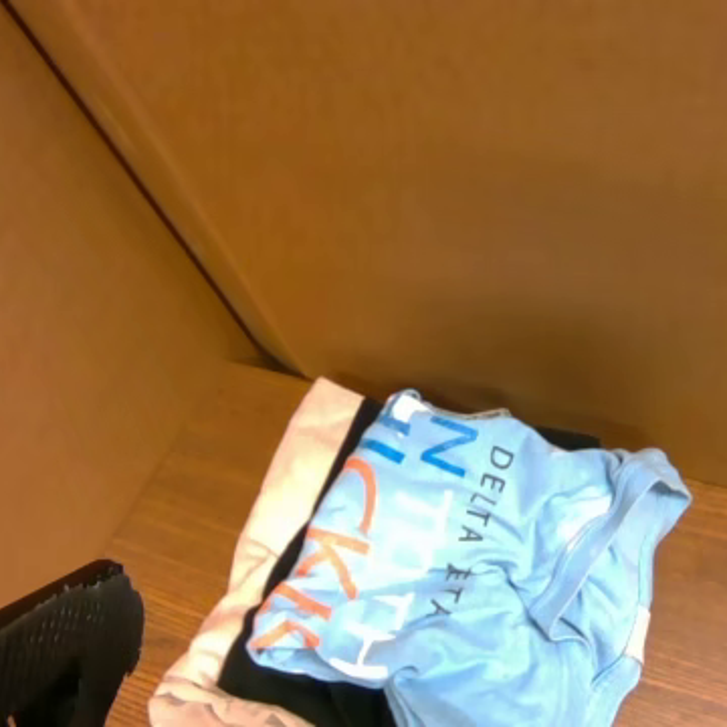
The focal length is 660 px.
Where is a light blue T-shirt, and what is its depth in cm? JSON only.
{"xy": [459, 598], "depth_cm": 37.8}
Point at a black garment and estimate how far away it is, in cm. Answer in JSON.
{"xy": [307, 695], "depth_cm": 38.9}
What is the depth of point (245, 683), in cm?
39.8
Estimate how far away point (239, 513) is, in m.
0.571
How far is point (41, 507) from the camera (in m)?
0.492
